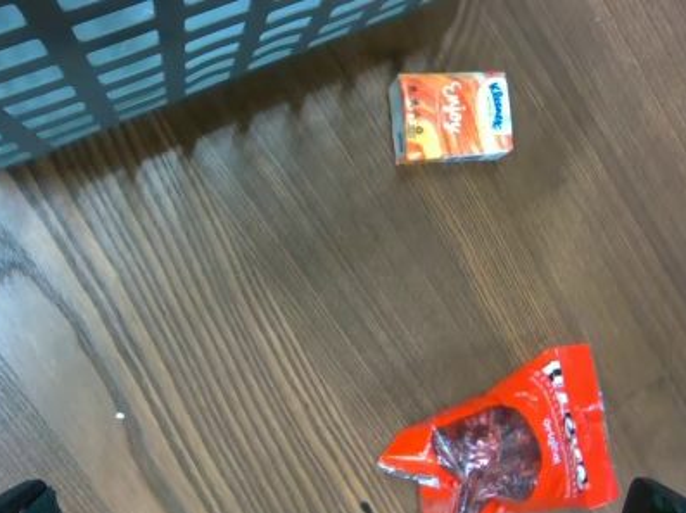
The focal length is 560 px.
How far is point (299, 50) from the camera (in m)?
0.314
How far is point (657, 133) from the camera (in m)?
0.415
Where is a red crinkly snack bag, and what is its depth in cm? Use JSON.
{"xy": [507, 456], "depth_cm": 34.3}
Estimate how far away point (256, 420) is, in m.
0.354
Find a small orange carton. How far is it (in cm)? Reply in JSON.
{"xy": [450, 106], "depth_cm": 35.0}
